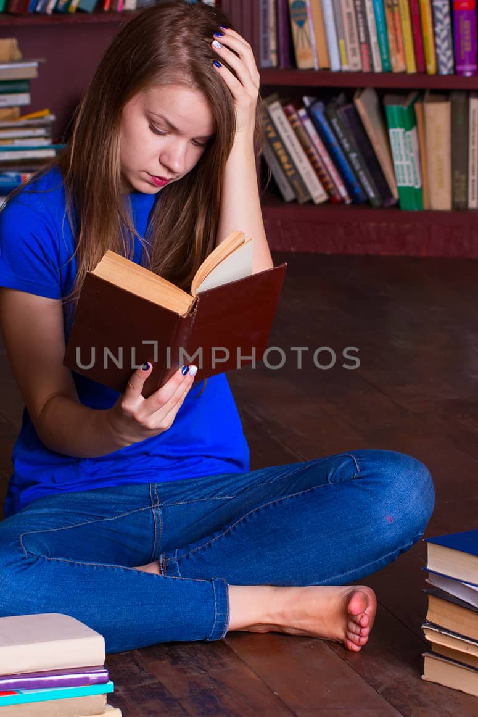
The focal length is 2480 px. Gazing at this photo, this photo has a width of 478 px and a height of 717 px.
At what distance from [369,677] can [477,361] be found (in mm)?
2539

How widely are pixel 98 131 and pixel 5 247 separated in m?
0.19

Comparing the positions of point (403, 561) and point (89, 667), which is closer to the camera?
point (89, 667)

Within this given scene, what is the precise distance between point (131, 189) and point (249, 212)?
16 cm

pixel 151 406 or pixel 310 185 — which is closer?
pixel 151 406

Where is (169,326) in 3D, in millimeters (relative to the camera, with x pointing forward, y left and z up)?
(2689, 76, 35)

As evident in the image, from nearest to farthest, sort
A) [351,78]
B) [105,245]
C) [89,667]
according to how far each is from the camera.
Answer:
[89,667], [105,245], [351,78]

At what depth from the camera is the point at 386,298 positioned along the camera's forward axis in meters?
6.35

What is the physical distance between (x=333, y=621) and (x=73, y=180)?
0.67 metres

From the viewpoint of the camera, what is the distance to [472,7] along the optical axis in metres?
6.84

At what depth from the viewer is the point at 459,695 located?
2.99 m

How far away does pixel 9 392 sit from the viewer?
5.12 meters

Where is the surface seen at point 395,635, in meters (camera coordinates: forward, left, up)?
(3.28, -0.21, -0.37)

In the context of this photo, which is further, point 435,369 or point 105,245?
point 435,369

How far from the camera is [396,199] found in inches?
280

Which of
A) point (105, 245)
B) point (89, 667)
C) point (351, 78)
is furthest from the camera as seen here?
point (351, 78)

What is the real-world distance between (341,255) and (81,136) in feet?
12.9

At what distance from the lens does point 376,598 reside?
343 centimetres

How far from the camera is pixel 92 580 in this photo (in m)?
3.01

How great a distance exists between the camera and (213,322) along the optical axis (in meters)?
2.82

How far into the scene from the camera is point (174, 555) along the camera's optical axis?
3.22 m

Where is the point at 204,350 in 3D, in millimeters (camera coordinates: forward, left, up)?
(2873, 40, 9)

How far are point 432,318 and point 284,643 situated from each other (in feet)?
9.57
